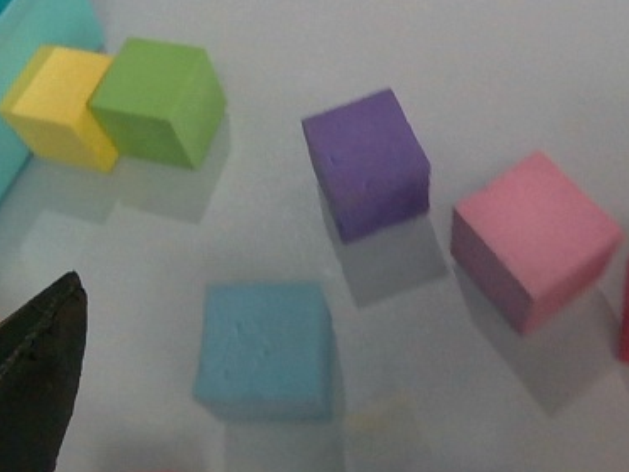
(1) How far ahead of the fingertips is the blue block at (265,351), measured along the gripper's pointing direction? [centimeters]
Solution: about 16.0cm
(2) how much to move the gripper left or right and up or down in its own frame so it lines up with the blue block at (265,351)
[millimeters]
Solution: left: 30mm, then down: 179mm
